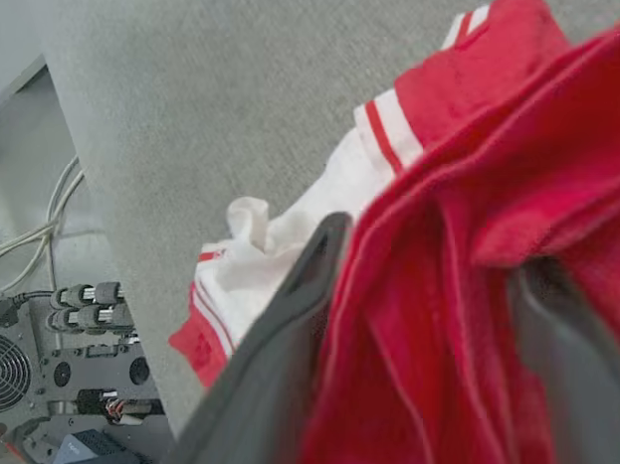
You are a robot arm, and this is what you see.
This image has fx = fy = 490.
Q: Verify: the surface at (510, 71) has smaller depth from the camera than the surface at (322, 205). Return a boolean.
A: true
Q: For this photo, is the surface at (443, 111) or the surface at (2, 251) closer to the camera?
A: the surface at (443, 111)
Q: Distance from the surface at (322, 205) to the surface at (510, 71)?
A: 2.8 inches
Q: Compute the norm of the vector from the surface at (359, 136) to the surface at (37, 108).
A: 42.8 inches
